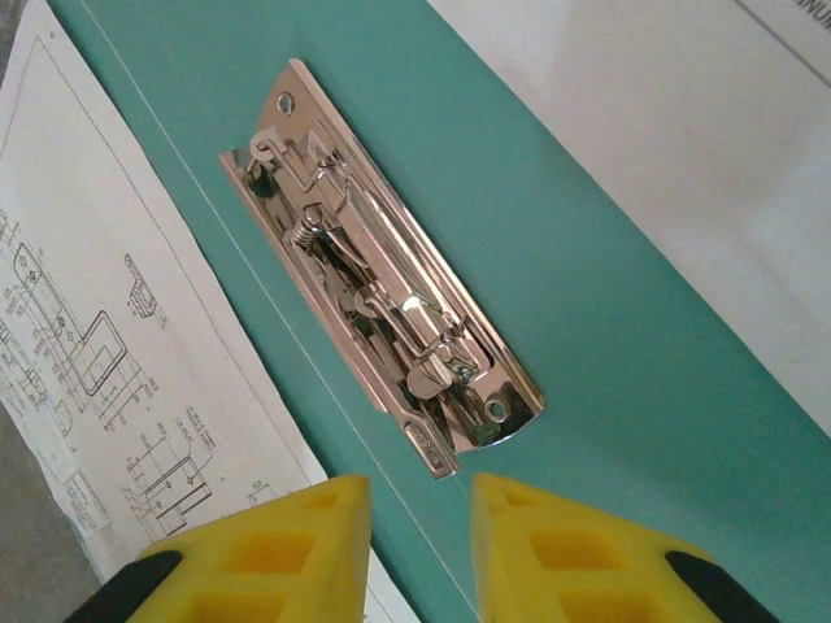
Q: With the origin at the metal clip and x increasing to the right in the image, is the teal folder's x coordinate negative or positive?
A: Positive
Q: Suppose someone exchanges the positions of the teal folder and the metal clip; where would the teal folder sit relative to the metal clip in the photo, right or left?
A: Left
